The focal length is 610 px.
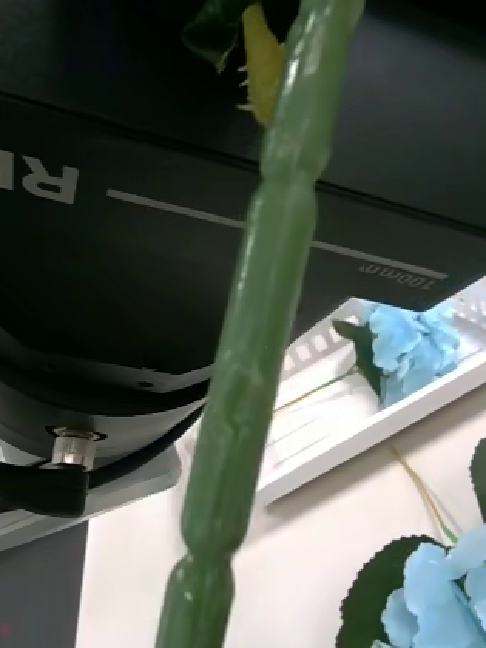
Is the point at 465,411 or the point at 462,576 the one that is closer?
the point at 462,576

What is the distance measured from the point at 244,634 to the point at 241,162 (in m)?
0.472

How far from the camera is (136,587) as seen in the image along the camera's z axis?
1.928 ft

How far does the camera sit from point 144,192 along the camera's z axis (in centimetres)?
7.6

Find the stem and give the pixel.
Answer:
[250, 386]

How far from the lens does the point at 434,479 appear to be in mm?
519

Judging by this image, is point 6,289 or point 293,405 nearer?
point 6,289

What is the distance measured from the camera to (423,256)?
8.9 cm

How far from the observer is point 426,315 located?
64.5 centimetres

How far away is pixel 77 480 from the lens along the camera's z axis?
0.139 m

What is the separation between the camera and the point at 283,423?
717mm

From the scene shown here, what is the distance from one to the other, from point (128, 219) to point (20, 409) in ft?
0.235

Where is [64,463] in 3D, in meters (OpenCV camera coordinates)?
(-0.043, 0.033, 0.140)

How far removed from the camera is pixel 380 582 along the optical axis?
0.357m

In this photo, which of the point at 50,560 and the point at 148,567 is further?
the point at 50,560

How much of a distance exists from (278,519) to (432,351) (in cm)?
22.6

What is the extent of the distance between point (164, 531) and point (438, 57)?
0.634m

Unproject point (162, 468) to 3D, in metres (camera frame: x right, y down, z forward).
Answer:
(-0.030, 0.055, 0.225)
